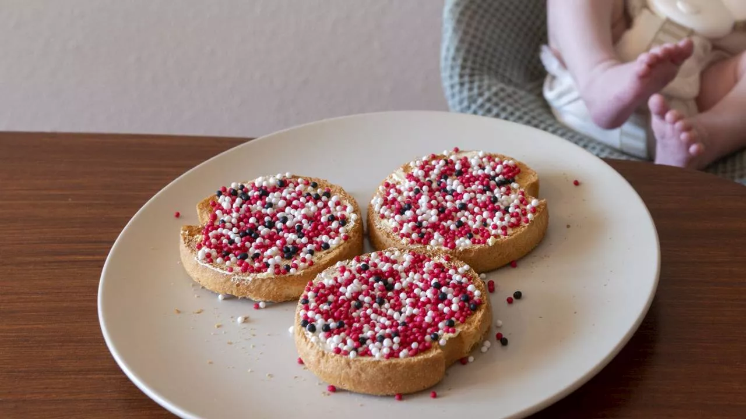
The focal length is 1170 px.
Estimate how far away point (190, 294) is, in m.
0.60
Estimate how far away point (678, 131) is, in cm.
72.3
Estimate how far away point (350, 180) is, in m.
0.68
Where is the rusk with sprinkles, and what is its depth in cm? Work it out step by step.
Position in the image: (391, 320)
Edge pixels: (295, 341), (488, 300)
Size in pixels = √((488 - 295)² + (341 - 300)²) = 197 px
Real size ≈ 9.3 cm
Distance = focal length · real size / size in pixels = 1170 · 9.3 / 197 = 55.2 cm
